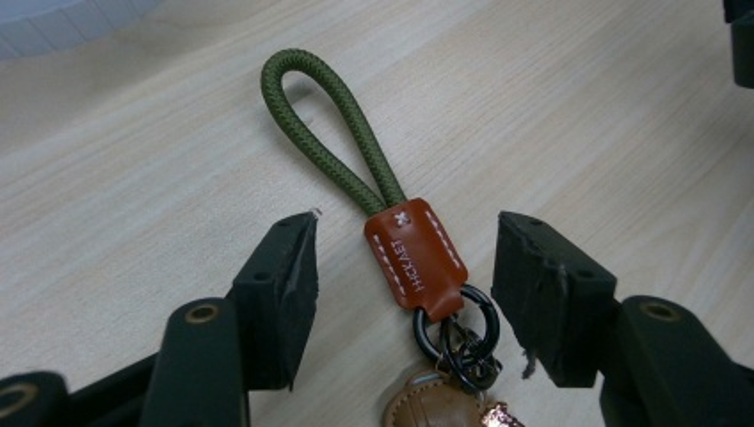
With the gripper camera view in mind, would the small leather charm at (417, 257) be narrower than 37 mm?
a. No
b. Yes
Answer: b. Yes
Image-space vertical direction needed to move the keychain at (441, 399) onto the small leather charm: up or down?
a. down
b. up
Answer: b. up
